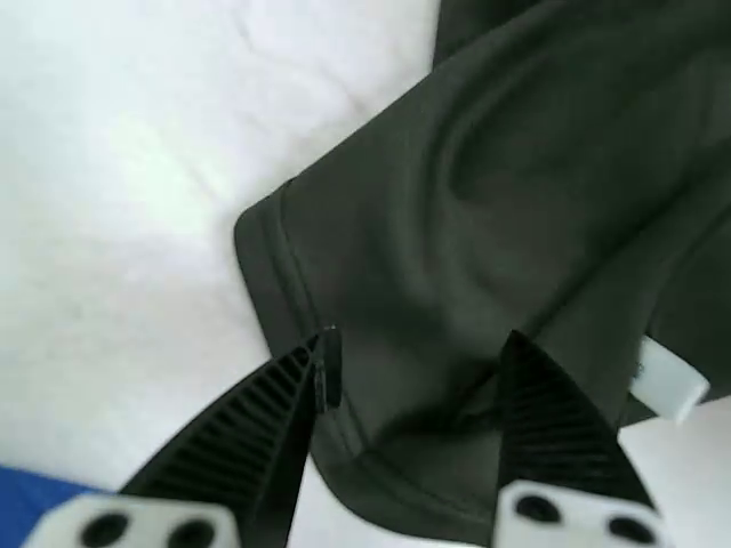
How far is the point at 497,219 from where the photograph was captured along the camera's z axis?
0.153 meters

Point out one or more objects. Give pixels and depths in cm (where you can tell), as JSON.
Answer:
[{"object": "stitched hem", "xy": [280, 287], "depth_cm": 16.3}, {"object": "white label", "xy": [668, 383]}]

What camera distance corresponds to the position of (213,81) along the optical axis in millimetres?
151

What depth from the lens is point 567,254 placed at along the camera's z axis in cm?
15.5

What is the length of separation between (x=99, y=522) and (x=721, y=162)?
0.165m

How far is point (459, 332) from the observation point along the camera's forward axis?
0.158 metres

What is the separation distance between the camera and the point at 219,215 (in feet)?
0.531

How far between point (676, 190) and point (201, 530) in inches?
5.78

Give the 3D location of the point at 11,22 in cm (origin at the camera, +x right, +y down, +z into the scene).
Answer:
(-10.4, -7.4, 15.1)

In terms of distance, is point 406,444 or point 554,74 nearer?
point 554,74

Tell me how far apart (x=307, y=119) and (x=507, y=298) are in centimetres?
8.1

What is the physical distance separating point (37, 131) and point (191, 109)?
50 mm

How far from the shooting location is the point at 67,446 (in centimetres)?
19.2

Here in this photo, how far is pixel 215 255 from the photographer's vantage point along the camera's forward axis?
0.544ft

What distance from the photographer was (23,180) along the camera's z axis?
164 millimetres

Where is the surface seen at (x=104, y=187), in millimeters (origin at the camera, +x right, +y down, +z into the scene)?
(-82, -27, 162)
